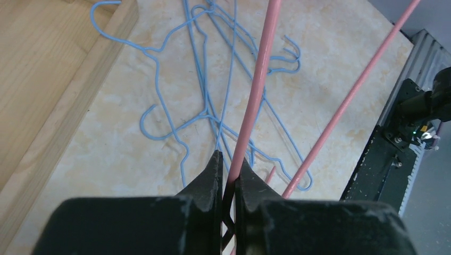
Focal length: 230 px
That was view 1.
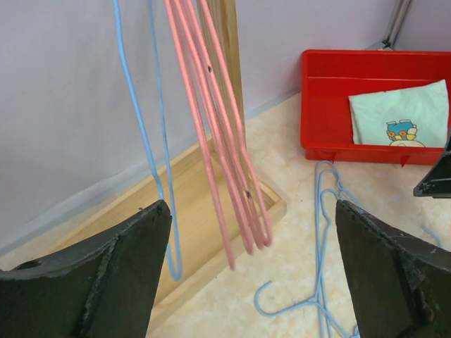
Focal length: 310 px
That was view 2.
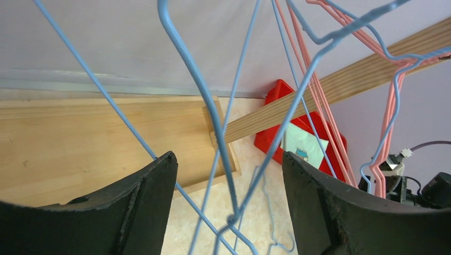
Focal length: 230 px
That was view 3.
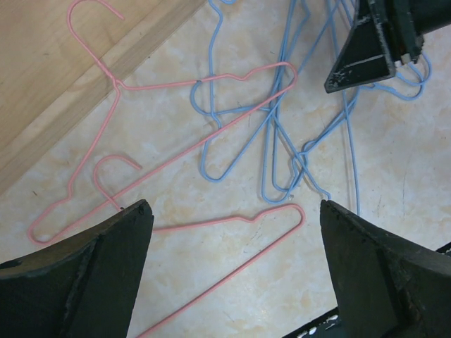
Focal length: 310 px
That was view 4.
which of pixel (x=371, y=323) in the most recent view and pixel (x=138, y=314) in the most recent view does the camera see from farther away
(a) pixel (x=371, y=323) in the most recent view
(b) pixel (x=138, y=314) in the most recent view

b

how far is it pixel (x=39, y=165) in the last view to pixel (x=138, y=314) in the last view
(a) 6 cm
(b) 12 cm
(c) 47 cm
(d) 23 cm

d

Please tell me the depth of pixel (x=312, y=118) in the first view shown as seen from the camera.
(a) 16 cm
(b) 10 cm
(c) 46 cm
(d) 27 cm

c

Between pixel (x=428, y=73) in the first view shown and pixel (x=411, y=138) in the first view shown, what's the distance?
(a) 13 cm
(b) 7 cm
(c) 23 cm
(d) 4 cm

c

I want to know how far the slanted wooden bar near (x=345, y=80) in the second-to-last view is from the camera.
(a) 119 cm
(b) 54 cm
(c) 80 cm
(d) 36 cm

d

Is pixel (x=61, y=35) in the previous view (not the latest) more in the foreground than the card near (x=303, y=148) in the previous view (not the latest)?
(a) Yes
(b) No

a

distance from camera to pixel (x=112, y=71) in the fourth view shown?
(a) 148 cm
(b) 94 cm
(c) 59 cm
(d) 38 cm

d

